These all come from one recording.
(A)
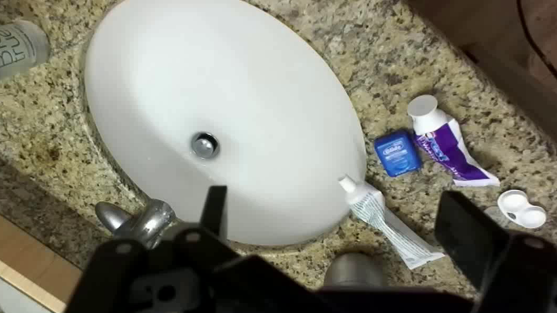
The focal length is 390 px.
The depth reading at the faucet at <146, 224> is 20.4 inches.
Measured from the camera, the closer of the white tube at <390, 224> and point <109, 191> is the white tube at <390, 224>.
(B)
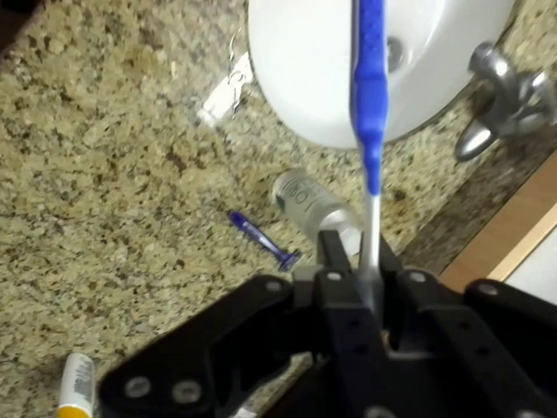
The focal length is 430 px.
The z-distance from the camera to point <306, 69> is 20.4 inches.
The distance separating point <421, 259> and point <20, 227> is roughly 20.9 inches.
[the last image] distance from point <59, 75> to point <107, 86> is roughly 1.7 inches
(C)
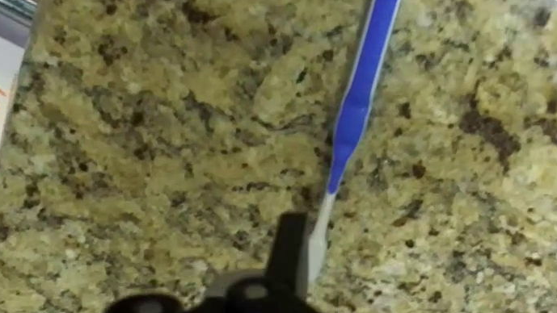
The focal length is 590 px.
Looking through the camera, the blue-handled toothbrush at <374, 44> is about 9.2 inches away.
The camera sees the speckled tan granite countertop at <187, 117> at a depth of 10.7 inches.
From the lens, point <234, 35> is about 10.0 inches away.
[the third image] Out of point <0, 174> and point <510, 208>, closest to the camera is point <510, 208>.
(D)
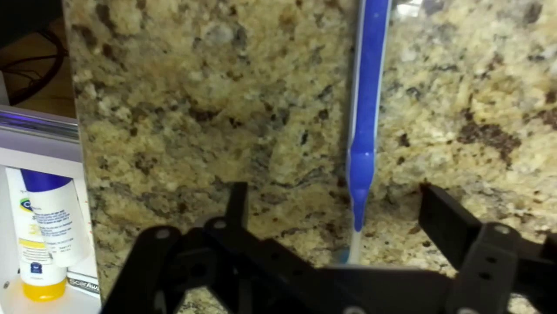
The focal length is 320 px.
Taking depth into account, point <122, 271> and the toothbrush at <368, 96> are 4.3 inches apart.
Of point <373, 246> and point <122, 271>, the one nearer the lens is point <122, 271>.
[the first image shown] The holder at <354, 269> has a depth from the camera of 21.1 inches.
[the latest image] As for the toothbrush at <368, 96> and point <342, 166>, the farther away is point <342, 166>.
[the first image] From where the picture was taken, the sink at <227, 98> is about 20.3 inches away.
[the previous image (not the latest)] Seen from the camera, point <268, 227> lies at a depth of 11.3 inches.
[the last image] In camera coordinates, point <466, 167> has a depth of 6.2 inches.
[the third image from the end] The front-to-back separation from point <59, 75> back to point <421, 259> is 8.7 inches.
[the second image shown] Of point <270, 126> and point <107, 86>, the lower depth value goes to point <107, 86>.
